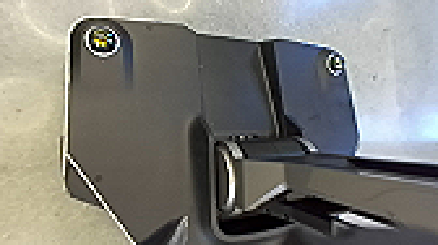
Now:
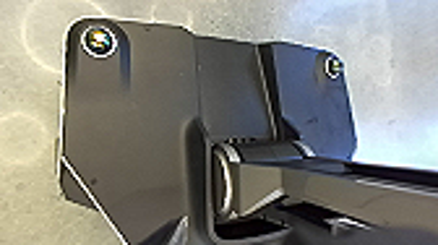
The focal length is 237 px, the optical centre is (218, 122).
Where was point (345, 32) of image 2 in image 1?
[346, 30]
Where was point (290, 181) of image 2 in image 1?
[294, 175]
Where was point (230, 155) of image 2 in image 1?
[233, 150]
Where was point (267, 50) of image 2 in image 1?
[269, 48]
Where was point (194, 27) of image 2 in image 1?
[195, 25]
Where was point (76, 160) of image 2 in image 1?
[81, 157]
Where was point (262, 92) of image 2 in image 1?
[264, 92]
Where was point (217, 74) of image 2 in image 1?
[219, 72]
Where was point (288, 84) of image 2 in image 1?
[289, 81]
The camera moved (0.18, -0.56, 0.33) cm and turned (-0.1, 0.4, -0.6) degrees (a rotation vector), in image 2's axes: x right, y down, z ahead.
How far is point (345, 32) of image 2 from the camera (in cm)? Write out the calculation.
Match in image 1: (346, 30)
Lens distortion: small
Corrected for the turn = (346, 30) rotated by (0.1, -0.4, 0.6) degrees = (345, 31)
Disparity in y = 31 − 32 = -1 px, too small to triangulate
Depth ≈ 106.6 cm
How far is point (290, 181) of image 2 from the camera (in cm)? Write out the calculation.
Match in image 1: (294, 175)
Lens distortion: small
Corrected for the turn = (294, 175) rotated by (0.1, -0.4, 0.6) degrees = (292, 175)
Disparity in y = 175 − 181 = -6 px, too small to triangulate
Depth ≈ 28.8 cm
